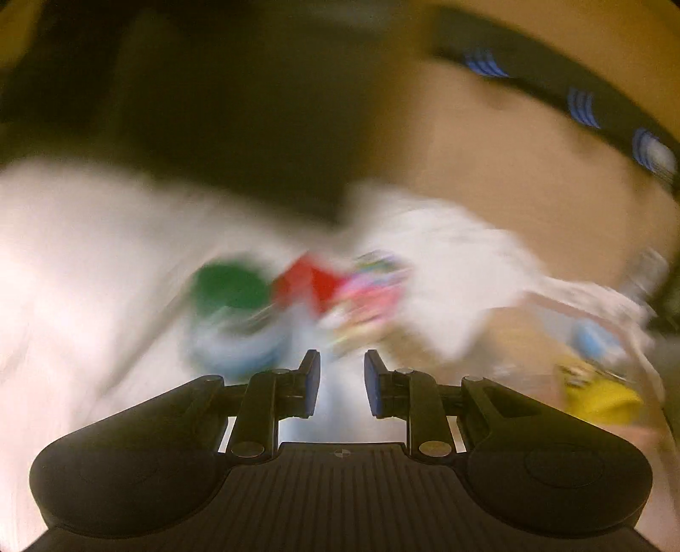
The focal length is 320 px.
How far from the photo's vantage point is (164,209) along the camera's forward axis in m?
0.363

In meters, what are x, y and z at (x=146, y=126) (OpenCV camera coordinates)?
(-0.237, -0.191, 0.300)

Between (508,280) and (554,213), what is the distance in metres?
0.124

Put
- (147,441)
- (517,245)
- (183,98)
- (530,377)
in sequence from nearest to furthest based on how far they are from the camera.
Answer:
(147,441) → (530,377) → (183,98) → (517,245)

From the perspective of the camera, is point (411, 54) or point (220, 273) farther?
point (411, 54)

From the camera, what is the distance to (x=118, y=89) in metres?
0.275

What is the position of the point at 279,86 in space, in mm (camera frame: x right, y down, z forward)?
(-59, -189, 259)

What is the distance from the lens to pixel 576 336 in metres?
0.344

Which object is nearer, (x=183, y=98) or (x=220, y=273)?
(x=220, y=273)

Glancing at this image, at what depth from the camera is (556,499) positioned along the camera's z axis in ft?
0.126

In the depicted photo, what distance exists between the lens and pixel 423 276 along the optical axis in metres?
0.387

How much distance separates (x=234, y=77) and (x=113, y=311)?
9.97 inches

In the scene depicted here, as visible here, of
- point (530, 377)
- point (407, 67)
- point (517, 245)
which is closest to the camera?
point (530, 377)

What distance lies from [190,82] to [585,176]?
0.515m

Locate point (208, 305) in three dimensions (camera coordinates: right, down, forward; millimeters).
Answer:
(-90, 14, 203)

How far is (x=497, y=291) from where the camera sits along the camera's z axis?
0.396 meters

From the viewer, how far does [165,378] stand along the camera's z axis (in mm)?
225

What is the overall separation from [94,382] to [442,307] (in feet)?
1.244

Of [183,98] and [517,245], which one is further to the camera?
[517,245]

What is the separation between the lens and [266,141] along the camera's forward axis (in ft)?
0.949

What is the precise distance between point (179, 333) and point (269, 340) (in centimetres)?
9.9

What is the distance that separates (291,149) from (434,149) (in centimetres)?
19.9

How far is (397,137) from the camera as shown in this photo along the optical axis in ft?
1.263
